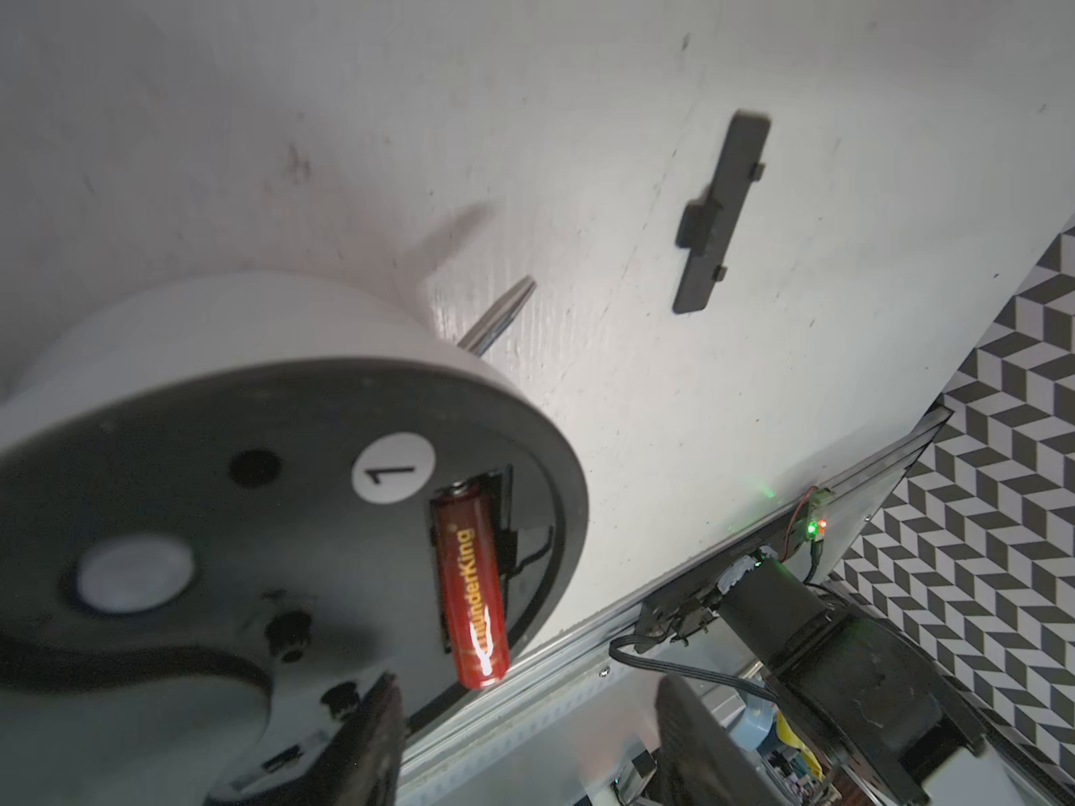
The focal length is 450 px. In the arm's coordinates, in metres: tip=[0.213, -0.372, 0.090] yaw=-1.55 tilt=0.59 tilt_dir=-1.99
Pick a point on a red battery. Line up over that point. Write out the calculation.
Red battery: pixel (484, 673)
Spot straight below the gripper: (472, 639)
Offset right in the picture ~ 0.001 m
Offset up in the picture ~ -0.011 m
Picture right, in the arm's axes = (cos(yaw), sin(yaw)) = (cos(-1.55), sin(-1.55)) = (0.021, -1.000)
Picture up, in the arm's axes = (-sin(yaw), cos(yaw)) = (1.000, 0.021)
Move = offset right * picture right + offset up * picture up = 0.001 * (0.021, -1.000) + (-0.011) * (1.000, 0.021) = (-0.011, -0.001) m
New position = tip + move = (0.213, -0.372) + (-0.011, -0.001) = (0.202, -0.373) m
Length of the move = sqrt((-0.011)**2 + (-0.001)**2) = 0.011 m
Already lined up (within 0.02 m)? 0.011 < 0.02, so yes
